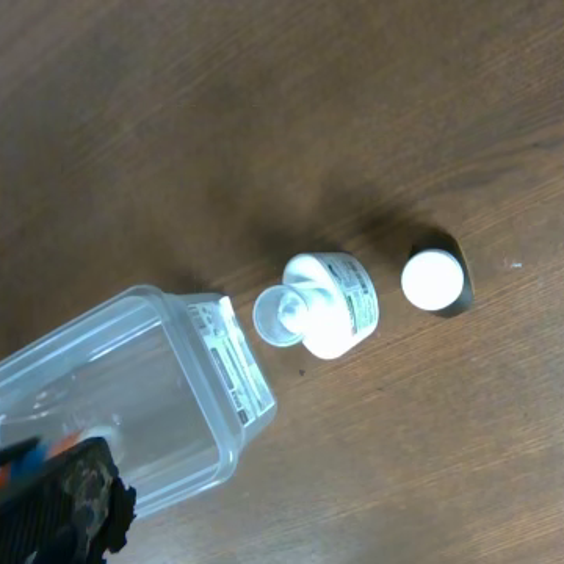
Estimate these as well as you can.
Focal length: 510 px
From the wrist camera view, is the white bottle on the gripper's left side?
yes

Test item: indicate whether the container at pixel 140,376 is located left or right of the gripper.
left

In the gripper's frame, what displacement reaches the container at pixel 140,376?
left: 7.3in; down: 7.1in; forward: 11.1in

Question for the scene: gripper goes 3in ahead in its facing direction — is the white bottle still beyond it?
yes

